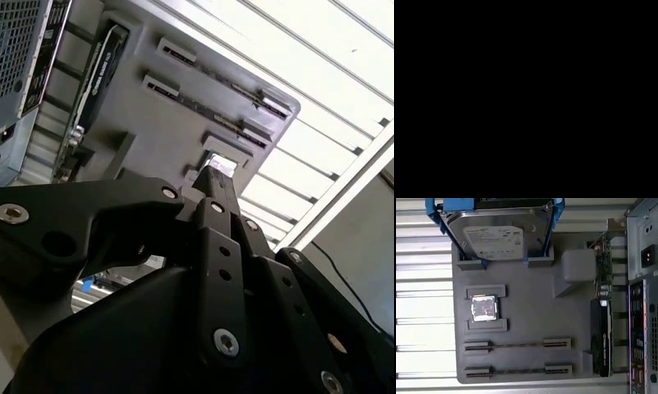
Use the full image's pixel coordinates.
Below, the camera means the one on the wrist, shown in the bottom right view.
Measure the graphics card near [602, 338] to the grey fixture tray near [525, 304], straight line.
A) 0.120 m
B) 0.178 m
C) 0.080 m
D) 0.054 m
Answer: A
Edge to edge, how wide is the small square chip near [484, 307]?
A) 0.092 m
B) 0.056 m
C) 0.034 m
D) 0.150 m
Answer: C
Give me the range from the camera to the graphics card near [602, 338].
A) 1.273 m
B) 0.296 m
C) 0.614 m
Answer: B
